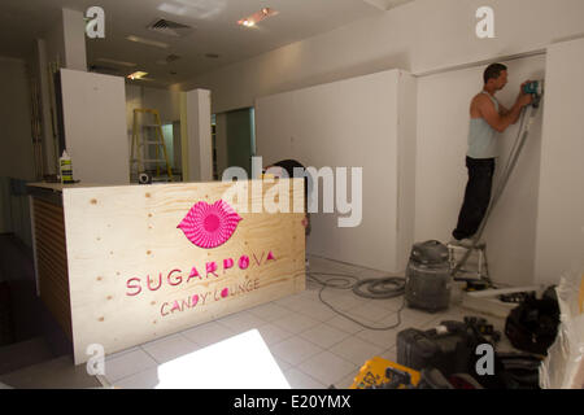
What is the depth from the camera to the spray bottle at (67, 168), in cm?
250.2
